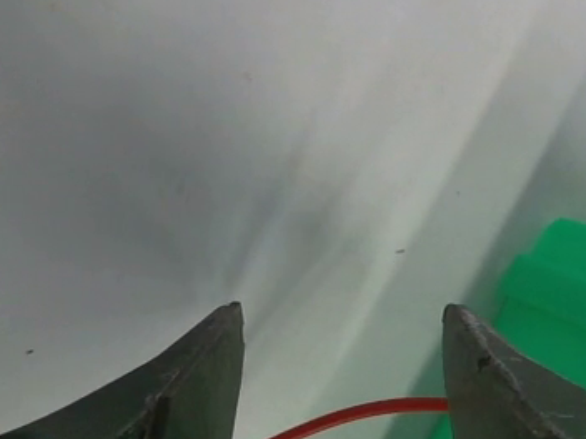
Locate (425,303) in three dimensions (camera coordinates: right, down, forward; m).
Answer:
(0.039, 0.025, 0.189)

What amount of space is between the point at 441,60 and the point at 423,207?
0.040 m

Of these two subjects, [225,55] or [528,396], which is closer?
[528,396]

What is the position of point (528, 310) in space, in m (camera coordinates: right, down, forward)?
(0.072, 0.028, 0.191)

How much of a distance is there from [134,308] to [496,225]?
0.111 metres

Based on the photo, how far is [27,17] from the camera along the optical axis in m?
0.128

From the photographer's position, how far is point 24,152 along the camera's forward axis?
0.132 meters

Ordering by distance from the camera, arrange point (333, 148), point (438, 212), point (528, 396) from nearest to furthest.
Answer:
point (528, 396)
point (333, 148)
point (438, 212)

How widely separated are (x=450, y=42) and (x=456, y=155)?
3.1cm

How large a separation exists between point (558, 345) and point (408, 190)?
62 millimetres

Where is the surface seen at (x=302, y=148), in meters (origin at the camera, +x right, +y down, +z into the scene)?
(0.002, -0.018, 0.160)

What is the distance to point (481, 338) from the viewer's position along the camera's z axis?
115mm

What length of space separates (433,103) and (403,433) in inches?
3.94

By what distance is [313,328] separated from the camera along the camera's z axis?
0.172m

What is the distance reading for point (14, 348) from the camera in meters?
0.138

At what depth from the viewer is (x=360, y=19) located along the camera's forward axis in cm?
16.0

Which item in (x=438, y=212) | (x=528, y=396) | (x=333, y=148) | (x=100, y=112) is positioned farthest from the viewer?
(x=438, y=212)

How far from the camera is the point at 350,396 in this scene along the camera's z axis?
183mm

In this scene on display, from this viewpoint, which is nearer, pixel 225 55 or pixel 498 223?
pixel 225 55

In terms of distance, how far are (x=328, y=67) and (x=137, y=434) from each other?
0.106m

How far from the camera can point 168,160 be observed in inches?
5.72

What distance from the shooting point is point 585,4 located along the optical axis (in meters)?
0.195

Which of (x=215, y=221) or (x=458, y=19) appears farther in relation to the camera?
(x=458, y=19)
